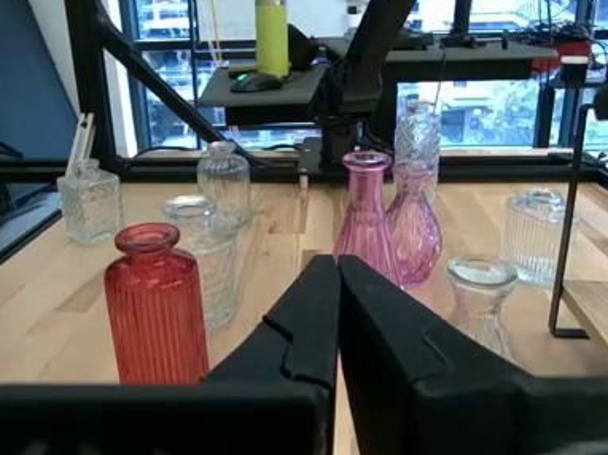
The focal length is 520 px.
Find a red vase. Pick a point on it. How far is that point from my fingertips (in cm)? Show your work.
Where the fingertips would meet: at (342, 275), depth ≈ 10.9 cm
Red vase: at (150, 279), depth ≈ 27.4 cm
Ahead = object depth - fingertip depth = 27.4 - 10.9 = 16.5 cm
Right of the fingertips ≈ -8.6 cm
Down from the fingertips ≈ 3.0 cm
Total distance = √(ahead² + right² + down²) = √(16.5² + (-8.6)² + 3.0²) = 18.8 cm
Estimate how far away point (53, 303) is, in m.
0.466
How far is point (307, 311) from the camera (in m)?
0.077
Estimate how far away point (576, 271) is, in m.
0.497
